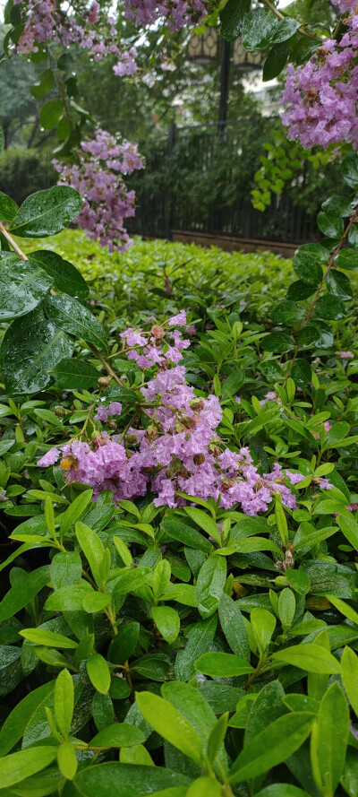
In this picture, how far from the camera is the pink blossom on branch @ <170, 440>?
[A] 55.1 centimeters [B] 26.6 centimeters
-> [A] 55.1 centimeters
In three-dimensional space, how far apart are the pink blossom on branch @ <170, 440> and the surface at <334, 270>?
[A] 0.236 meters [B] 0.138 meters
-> [A] 0.236 meters
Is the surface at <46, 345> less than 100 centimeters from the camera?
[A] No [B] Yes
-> [B] Yes
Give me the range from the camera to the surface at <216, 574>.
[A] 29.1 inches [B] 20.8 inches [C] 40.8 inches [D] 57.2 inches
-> [B] 20.8 inches
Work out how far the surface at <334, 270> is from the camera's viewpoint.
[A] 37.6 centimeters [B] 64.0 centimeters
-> [B] 64.0 centimeters
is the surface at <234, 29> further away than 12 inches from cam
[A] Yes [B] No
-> [A] Yes
